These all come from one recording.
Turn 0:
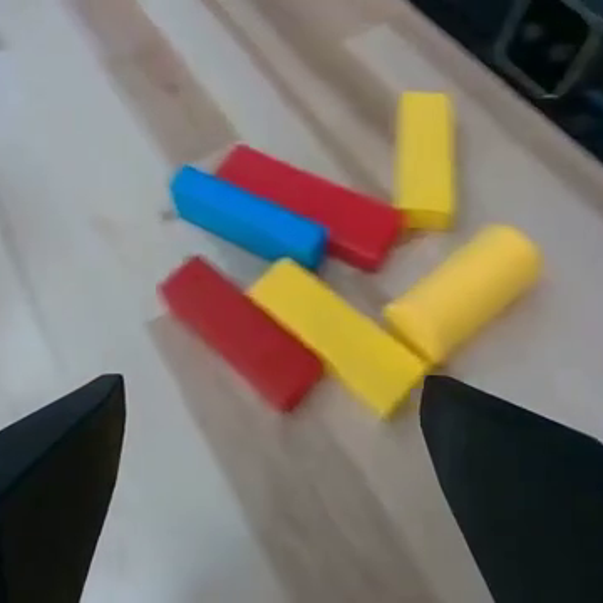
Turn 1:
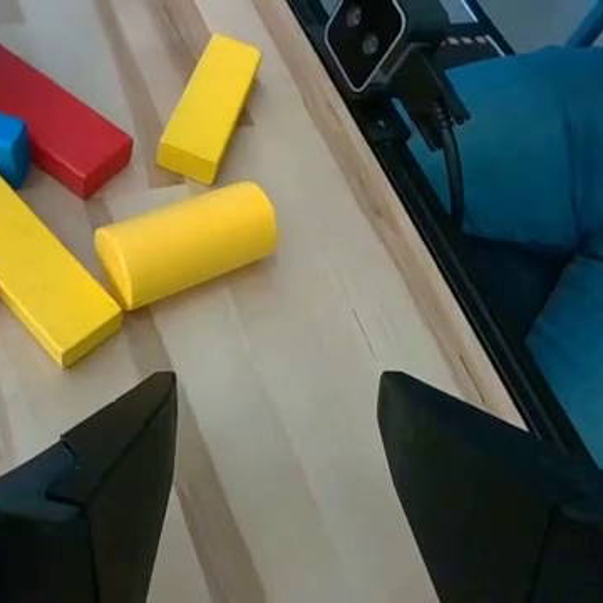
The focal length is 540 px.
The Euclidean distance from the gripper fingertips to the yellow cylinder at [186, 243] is 8.7 centimeters.
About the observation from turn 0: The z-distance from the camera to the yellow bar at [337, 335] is 21.7 centimeters.
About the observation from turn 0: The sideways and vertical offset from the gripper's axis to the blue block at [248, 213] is 0.1 centimeters to the left and 1.2 centimeters up.
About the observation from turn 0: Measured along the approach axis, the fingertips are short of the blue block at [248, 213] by 14.3 centimeters.
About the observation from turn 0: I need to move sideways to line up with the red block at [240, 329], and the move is 0.5 centimeters to the left.
